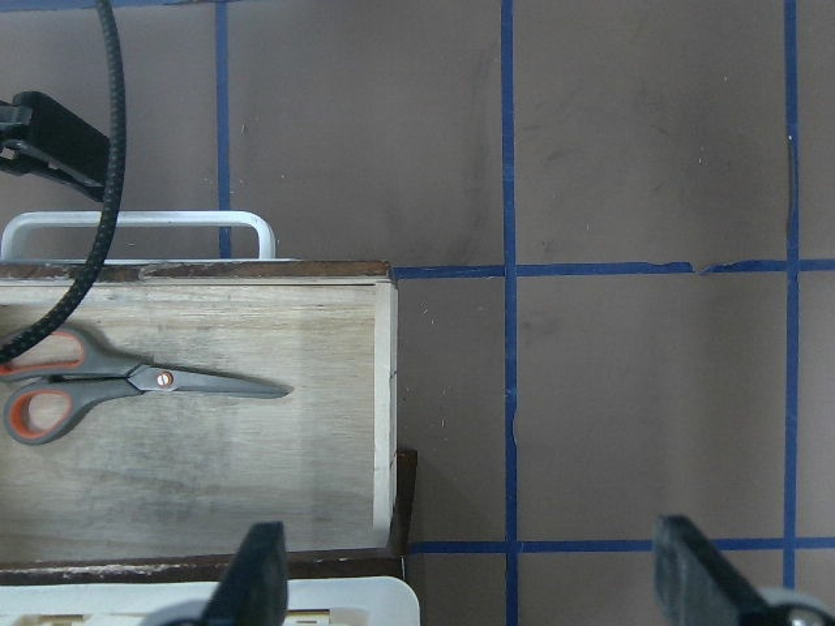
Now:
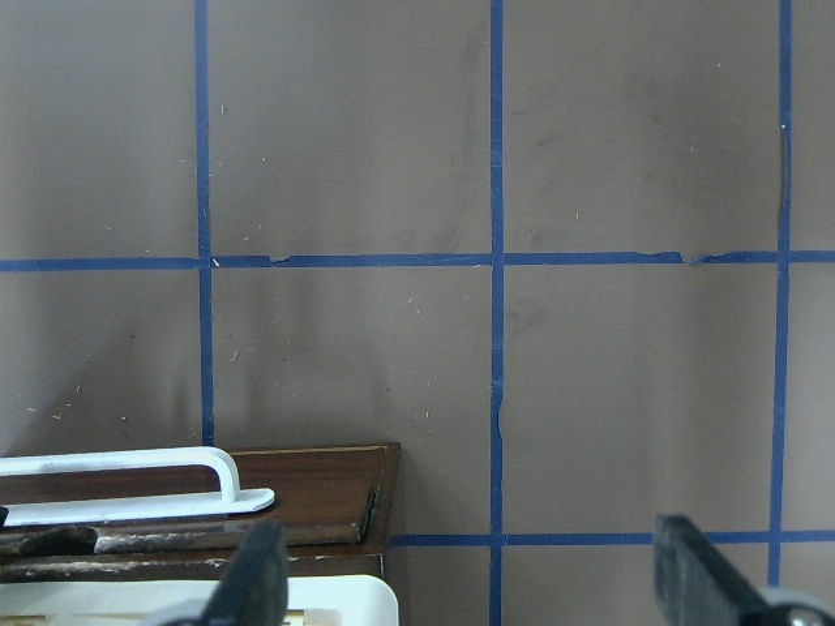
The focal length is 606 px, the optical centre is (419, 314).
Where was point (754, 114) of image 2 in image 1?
[761, 126]
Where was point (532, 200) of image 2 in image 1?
[544, 212]
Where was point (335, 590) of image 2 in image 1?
[358, 591]
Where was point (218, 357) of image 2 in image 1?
hidden
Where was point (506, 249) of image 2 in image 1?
[519, 261]
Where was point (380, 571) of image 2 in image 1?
[401, 573]
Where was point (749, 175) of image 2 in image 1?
[757, 186]
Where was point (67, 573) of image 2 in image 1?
[101, 575]
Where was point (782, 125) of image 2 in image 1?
[788, 136]
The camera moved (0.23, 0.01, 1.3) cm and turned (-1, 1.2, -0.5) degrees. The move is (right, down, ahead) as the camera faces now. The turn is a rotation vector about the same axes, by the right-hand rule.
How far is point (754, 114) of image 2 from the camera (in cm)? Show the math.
In image 1: (761, 126)
Lens distortion: small
Without the rotation = (761, 126) rotated by (1, -1.2, 0.5) degrees = (748, 120)
Disparity in x = 748 - 754 = -6 px, too small to triangulate
Depth by eye ≈ 50.0 cm
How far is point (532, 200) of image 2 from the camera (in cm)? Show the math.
In image 1: (544, 212)
Lens distortion: small
Without the rotation = (544, 212) rotated by (1, -1.2, 0.5) degrees = (532, 203)
Disparity in y = 203 - 200 = 3 px, too small to triangulate
Depth by eye ≈ 50.5 cm
